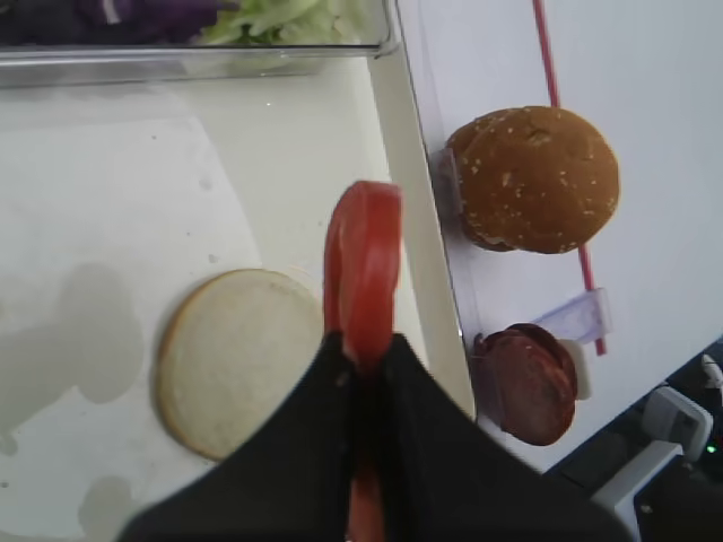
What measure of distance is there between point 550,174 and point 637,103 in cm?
29.4

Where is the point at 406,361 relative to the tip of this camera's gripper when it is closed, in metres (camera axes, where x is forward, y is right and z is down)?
(-0.020, 0.007, -0.007)

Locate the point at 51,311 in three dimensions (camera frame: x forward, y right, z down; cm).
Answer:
(22.2, -12.4, 2.7)

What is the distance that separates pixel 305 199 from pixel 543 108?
0.140m

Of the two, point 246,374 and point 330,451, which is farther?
point 246,374

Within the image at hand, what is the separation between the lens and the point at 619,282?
48.2 cm

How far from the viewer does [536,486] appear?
0.063m

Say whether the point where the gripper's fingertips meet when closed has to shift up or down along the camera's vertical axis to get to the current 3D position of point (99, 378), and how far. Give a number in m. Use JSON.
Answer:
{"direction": "down", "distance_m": 0.028}

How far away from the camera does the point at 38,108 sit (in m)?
0.226

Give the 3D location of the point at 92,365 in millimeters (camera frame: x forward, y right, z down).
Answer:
(229, -111, 50)

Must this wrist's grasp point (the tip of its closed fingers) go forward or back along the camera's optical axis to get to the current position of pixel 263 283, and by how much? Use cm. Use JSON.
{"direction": "forward", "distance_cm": 14.2}

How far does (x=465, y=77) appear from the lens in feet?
1.262

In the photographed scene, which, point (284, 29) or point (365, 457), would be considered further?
point (284, 29)

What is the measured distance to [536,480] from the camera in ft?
0.212

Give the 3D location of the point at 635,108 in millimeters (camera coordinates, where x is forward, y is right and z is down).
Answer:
(522, 255, -127)

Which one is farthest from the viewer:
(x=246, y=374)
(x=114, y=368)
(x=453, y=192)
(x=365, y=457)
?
(x=453, y=192)

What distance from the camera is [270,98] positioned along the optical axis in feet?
0.950

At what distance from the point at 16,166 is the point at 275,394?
145 mm

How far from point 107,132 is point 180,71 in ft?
0.138

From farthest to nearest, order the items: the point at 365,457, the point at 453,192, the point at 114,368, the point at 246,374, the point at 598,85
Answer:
the point at 598,85 → the point at 453,192 → the point at 246,374 → the point at 114,368 → the point at 365,457

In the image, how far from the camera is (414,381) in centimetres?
9.3

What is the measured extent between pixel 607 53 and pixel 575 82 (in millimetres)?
63

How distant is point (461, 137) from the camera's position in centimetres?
33.3

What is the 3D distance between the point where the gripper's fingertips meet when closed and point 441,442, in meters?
0.048

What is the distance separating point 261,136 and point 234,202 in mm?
39

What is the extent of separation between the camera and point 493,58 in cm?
40.4
